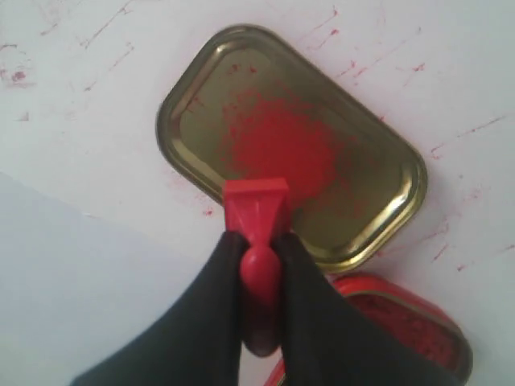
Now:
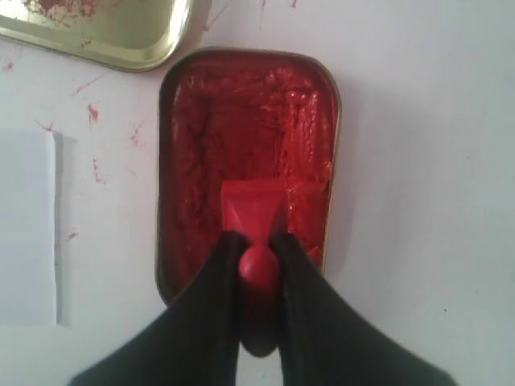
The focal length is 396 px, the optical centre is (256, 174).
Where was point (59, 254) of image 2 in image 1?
hidden
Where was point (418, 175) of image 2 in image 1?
out of view
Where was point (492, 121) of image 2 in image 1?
out of view
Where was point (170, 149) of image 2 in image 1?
hidden
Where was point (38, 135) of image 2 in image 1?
hidden
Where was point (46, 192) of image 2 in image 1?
hidden
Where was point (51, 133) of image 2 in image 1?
hidden
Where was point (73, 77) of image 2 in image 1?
hidden
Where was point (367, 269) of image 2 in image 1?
out of view
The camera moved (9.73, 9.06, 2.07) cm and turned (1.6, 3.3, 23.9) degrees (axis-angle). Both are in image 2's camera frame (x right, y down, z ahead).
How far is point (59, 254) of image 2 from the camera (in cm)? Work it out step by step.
Match in image 1: hidden, so can't triangulate
Depth by eye ≈ 21.3 cm
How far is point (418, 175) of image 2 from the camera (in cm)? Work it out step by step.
Match in image 1: out of view, so can't triangulate
Depth by eye ≈ 21.1 cm
